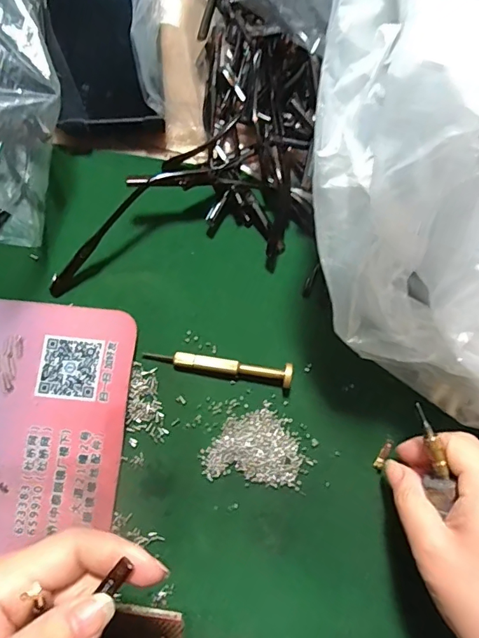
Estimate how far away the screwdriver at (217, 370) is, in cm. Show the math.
Opposite edges: (142, 357), (293, 373)
Real span parallel to the image plane ≈ 9.6 cm
Span in pixels = √((293 − 142)² + (373 − 357)²) = 152 px
Focal length ≈ 470 px
Distance = focal length × real span / span in pixels = 470 × 9.6 / 152 = 29.7 cm
